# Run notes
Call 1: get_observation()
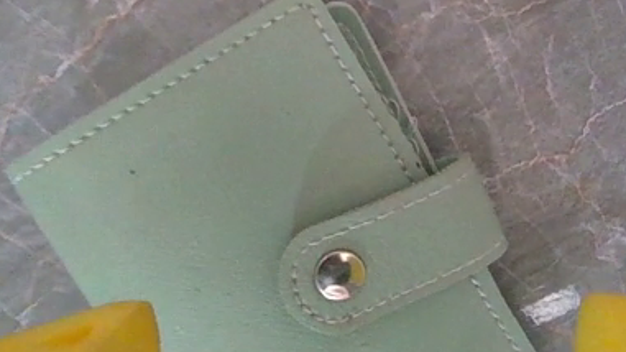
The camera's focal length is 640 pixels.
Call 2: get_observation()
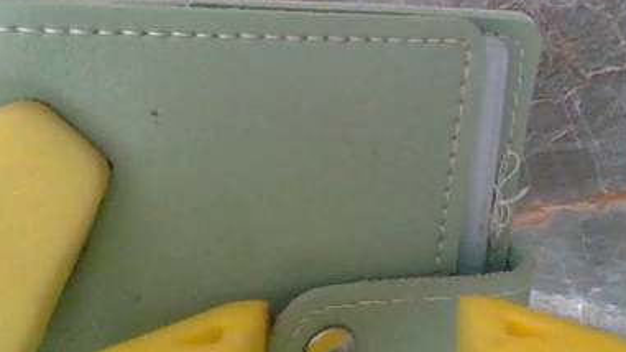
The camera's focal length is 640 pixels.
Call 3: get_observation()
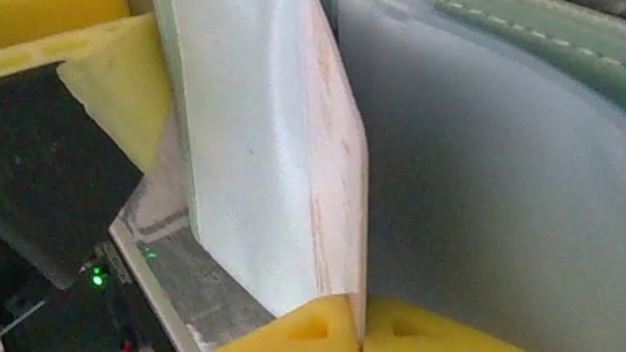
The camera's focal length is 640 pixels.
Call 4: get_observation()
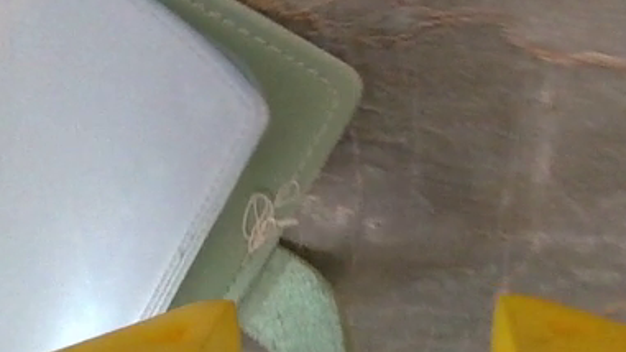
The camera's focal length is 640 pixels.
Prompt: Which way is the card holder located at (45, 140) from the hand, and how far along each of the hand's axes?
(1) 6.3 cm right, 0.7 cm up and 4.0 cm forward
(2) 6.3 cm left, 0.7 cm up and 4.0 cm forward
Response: 2

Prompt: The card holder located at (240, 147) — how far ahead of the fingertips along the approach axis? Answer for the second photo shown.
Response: 0.5 cm

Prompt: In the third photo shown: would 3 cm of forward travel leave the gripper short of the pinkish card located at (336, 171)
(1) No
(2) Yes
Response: 1

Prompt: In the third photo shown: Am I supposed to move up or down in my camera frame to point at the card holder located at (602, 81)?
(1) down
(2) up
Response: 2

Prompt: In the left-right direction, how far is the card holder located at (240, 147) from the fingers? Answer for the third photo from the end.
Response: 1.7 cm left

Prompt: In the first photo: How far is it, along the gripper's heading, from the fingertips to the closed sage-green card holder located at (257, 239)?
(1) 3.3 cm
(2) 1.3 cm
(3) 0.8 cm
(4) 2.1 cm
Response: 1

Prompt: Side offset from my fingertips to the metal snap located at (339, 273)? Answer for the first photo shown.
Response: 0.5 cm left

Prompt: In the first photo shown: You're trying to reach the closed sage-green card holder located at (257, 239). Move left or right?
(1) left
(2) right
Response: 1

